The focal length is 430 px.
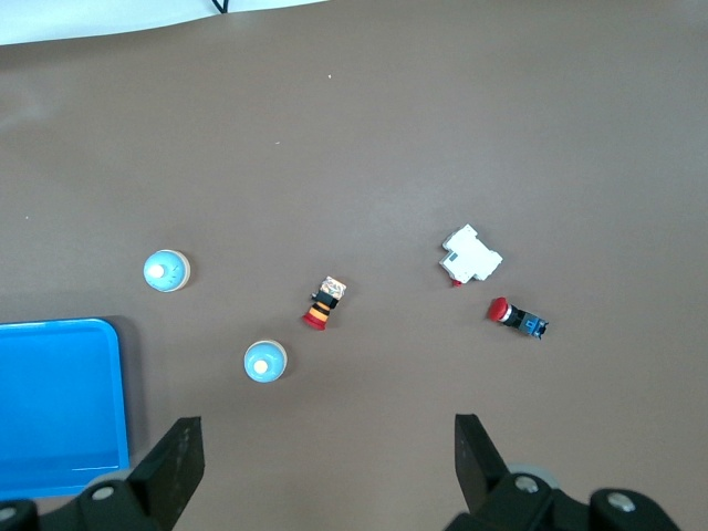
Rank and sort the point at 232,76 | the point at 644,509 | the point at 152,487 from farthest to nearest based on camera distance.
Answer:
the point at 232,76, the point at 152,487, the point at 644,509

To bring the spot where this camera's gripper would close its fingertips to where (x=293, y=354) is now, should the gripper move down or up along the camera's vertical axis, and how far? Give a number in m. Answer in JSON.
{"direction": "down", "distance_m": 0.075}

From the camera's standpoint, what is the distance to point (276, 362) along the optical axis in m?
0.623

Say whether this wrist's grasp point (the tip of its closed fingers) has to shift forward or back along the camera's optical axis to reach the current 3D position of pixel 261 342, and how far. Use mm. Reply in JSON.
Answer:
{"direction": "forward", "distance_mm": 473}

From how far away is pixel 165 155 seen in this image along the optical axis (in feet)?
2.147

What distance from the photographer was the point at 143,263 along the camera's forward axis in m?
0.659

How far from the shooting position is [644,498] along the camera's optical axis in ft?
0.316

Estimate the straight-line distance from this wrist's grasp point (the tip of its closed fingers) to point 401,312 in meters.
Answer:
0.501

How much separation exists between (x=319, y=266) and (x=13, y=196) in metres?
0.486

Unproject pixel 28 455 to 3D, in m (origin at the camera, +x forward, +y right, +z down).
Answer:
(0.663, -0.513, 0.294)

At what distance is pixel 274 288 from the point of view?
65.9 centimetres

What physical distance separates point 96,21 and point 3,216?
33.0cm

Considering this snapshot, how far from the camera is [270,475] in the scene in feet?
2.186

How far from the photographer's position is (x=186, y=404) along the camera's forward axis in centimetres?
66.4

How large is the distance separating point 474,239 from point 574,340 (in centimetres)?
22.9

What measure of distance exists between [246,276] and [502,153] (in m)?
0.435

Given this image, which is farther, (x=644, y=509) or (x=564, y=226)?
(x=564, y=226)

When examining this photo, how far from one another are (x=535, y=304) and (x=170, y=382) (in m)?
0.578

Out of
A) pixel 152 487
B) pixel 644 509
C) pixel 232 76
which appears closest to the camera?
pixel 644 509

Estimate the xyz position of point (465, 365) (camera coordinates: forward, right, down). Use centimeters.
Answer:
(66.0, 16.8, 15.2)

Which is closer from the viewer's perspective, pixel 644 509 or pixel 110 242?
pixel 644 509

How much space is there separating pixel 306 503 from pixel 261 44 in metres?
0.714

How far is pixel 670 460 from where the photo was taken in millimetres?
661

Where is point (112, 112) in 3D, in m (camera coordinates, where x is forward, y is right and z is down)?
(0.653, -0.376, -0.239)

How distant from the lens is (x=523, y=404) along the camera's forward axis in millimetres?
661

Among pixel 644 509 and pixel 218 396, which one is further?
pixel 218 396

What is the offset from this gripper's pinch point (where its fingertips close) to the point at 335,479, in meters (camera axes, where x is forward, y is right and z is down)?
(0.502, -0.022, 0.272)
